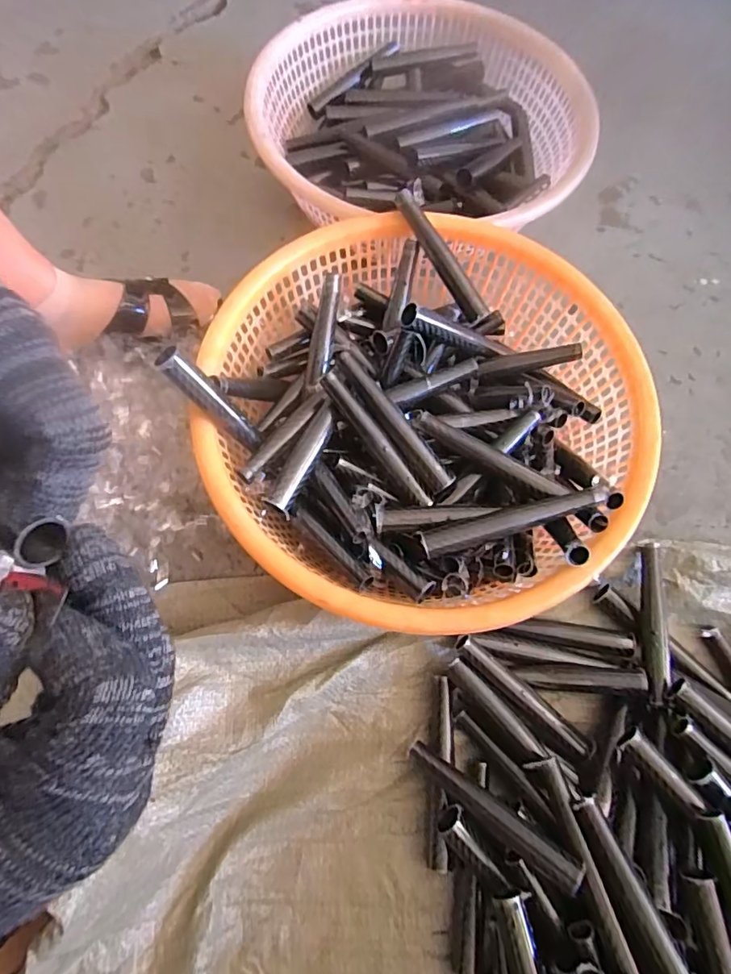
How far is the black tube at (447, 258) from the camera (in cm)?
52.7
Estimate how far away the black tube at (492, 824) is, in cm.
41.7
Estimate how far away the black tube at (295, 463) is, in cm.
46.4
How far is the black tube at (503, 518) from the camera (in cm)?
43.8
